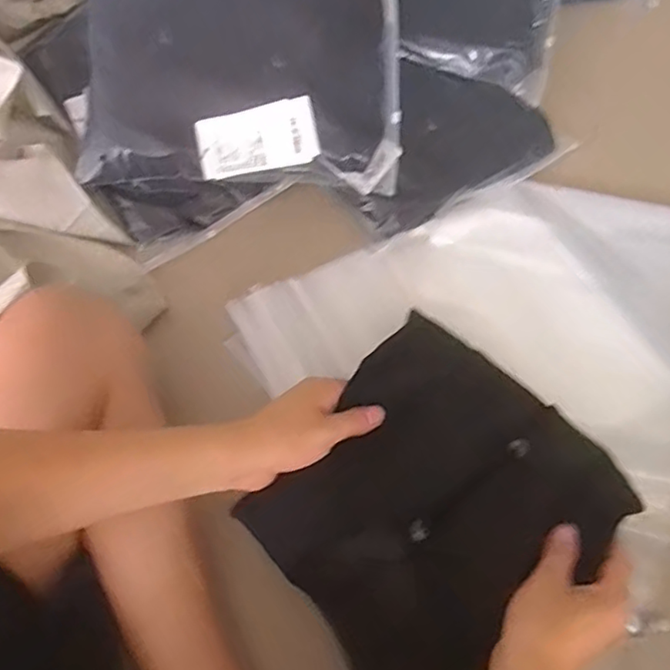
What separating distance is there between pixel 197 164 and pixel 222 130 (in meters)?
0.048

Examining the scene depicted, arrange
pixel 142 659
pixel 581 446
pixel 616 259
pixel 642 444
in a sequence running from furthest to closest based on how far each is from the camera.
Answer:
pixel 616 259 → pixel 642 444 → pixel 581 446 → pixel 142 659

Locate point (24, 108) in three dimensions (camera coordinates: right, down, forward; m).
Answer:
(-0.358, -0.260, 0.691)

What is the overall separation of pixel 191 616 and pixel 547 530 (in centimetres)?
31.3

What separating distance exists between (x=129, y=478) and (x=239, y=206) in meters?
0.396

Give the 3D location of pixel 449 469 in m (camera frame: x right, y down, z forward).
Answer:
(0.101, 0.121, 0.547)

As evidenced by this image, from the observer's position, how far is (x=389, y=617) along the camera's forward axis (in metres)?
0.514

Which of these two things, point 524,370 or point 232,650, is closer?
point 232,650

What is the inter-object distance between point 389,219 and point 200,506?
1.258ft

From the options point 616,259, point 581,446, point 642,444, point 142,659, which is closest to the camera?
point 142,659

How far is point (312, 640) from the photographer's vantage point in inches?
19.97

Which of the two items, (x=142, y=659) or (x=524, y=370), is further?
(x=524, y=370)

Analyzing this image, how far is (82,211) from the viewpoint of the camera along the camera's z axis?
0.682 meters

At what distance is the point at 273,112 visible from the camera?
0.672 m

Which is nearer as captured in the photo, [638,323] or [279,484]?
[279,484]

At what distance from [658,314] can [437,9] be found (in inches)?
18.29

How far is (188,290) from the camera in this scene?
2.285ft

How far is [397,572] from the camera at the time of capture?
0.518 m

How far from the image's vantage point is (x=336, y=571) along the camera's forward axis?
1.692 ft

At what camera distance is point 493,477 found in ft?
1.801

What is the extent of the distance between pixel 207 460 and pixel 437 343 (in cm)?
24.7

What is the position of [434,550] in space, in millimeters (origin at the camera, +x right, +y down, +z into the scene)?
(85, 185, 522)

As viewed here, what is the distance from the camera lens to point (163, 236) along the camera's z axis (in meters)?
0.717
